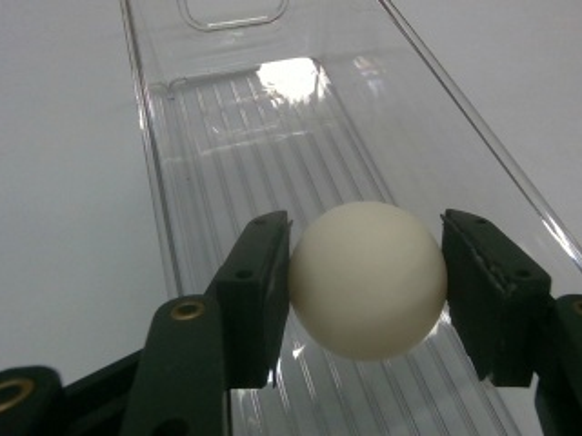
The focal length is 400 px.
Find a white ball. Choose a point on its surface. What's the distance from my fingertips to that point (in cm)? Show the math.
Where the fingertips would meet: at (363, 240), depth ≈ 11.2 cm
White ball: at (366, 260), depth ≈ 8.3 cm
Forward = object depth - fingertip depth = 8.3 - 11.2 = -2.9 cm
Right of the fingertips ≈ -0.2 cm
Down from the fingertips ≈ 0.2 cm
Total distance = sqrt(forward^2 + right^2 + down^2) = sqrt((-2.9)^2 + (-0.2)^2 + 0.2^2) = 2.9 cm
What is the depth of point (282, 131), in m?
0.208
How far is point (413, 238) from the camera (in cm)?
8.6
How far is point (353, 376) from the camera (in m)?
0.147
